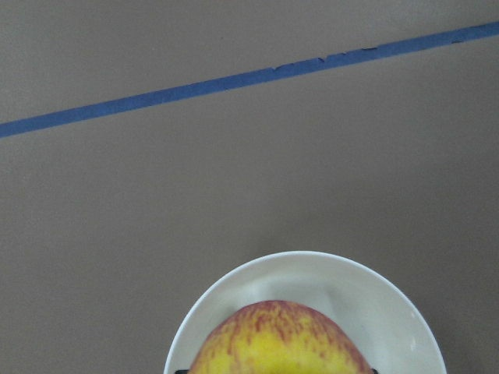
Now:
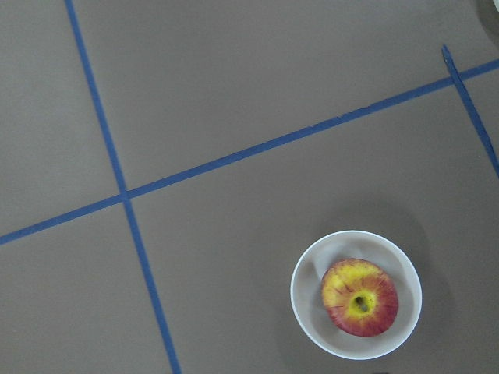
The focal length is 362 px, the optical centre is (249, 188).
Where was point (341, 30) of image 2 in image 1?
out of view
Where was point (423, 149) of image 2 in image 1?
[459, 130]
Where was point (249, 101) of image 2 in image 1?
[175, 16]
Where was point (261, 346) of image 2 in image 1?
out of view
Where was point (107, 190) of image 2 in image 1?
out of view
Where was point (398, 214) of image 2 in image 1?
[405, 237]
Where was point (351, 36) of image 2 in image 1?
out of view
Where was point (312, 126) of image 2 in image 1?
[273, 68]
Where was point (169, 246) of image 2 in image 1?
out of view
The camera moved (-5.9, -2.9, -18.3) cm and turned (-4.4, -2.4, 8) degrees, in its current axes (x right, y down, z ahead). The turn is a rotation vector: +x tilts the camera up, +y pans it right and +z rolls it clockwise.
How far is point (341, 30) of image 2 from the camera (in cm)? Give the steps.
In image 1: out of view, so can't triangulate
Estimated depth: about 42.7 cm
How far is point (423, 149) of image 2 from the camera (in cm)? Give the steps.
In image 1: (459, 130)
Lens distortion: small
Without the rotation = (459, 130) rotated by (4.4, 2.4, -8) degrees = (471, 68)
Disparity in y = 68 - 149 = -81 px
Pixels from centre = 68 - 188 = -120 px
Depth = (focal length * move down - pixels from centre * move ahead) / disparity = (362 * (-2.9) - (-120) * (-18.3)) / (-81) = (-1049.8 - 2196) / (-81) = -3245.8 / (-81) = 40.1 cm
